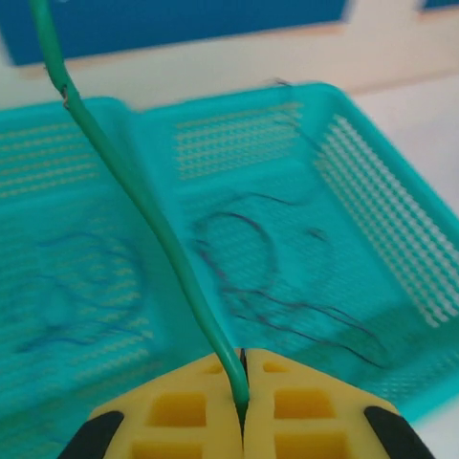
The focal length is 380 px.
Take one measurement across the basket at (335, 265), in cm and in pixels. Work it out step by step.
Physical span ≈ 35.3 cm
Edge pixels: (186, 102), (449, 397)
Span in the image = √((449 − 186)² + (397 − 102)²) = 395 px
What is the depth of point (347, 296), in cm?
40.8
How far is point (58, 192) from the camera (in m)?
0.441
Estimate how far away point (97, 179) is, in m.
0.450
